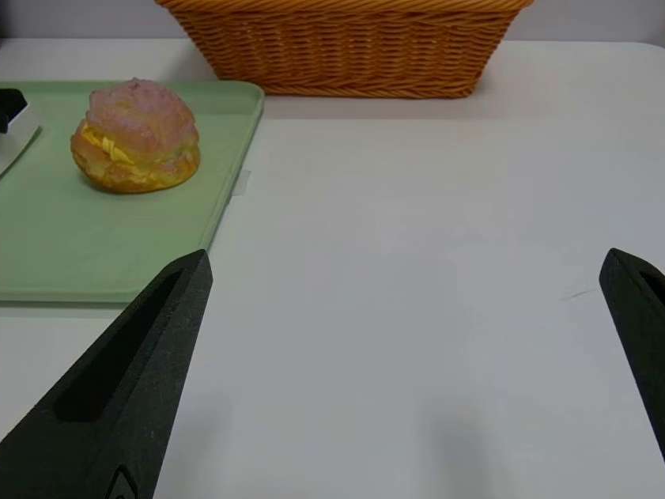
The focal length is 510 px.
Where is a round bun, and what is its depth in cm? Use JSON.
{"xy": [136, 153], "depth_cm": 31.6}
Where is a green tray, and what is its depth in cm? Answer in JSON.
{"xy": [44, 242], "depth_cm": 29.9}
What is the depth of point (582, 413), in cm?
21.5
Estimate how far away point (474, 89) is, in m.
0.47
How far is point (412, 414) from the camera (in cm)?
21.4
